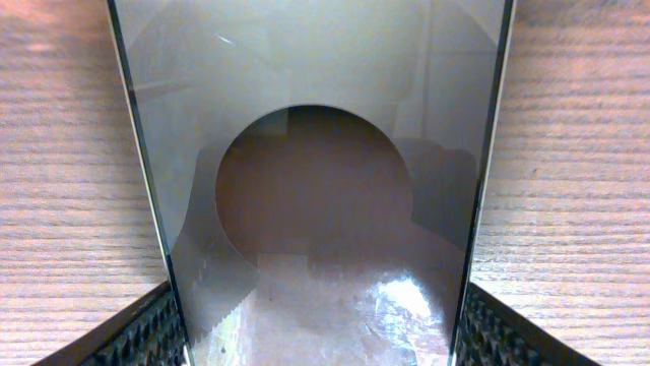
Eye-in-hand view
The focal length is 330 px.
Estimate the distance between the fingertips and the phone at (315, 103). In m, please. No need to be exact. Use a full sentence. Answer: Distance from the claw tips to the phone at (315, 103) is estimated at 0.06 metres.
